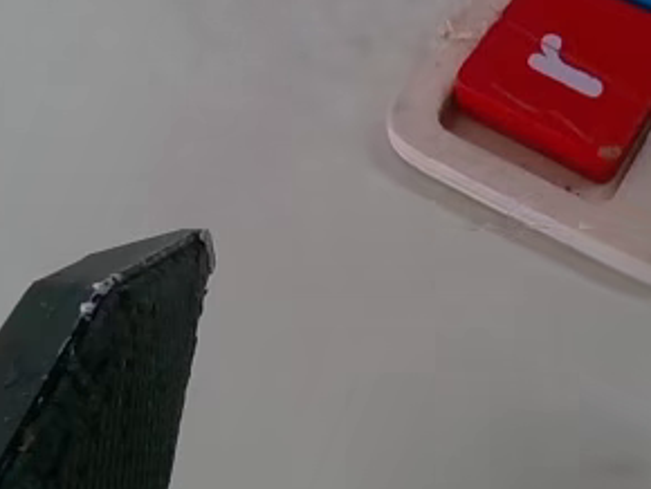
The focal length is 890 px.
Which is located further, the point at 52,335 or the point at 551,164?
the point at 551,164

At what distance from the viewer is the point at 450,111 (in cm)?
15.0

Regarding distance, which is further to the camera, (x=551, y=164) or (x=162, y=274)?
(x=551, y=164)

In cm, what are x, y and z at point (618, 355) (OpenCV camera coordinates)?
(4.5, 1.7, 13.4)

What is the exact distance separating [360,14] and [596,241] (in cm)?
6.5

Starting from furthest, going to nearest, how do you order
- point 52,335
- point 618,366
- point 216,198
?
1. point 216,198
2. point 618,366
3. point 52,335

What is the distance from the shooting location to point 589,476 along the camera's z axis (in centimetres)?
12.7

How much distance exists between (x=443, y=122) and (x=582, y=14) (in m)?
0.032

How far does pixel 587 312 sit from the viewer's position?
137 mm

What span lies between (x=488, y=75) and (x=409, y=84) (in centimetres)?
1.4

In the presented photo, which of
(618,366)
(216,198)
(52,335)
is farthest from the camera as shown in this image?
(216,198)

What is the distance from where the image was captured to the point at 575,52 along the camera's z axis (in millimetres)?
147

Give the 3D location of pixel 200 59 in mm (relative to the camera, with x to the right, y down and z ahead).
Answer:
(-23, -35, 167)

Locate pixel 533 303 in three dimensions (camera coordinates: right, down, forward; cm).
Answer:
(3.3, 0.9, 13.9)

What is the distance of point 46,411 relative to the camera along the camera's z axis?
6.7cm

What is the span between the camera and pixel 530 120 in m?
0.142

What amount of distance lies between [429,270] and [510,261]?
0.52 inches

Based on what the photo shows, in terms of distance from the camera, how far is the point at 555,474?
0.418 feet

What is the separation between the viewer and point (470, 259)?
5.66 inches

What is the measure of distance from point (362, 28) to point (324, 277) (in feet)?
0.168

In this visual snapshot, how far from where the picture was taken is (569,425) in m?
0.130

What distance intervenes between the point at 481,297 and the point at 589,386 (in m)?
0.022
